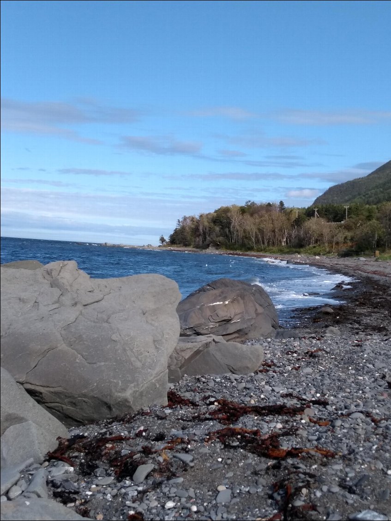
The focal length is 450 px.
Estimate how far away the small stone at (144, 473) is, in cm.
505.9
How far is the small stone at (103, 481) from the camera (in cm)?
499.2
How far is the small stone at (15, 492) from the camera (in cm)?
450.4
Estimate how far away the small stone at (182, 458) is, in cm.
540.0
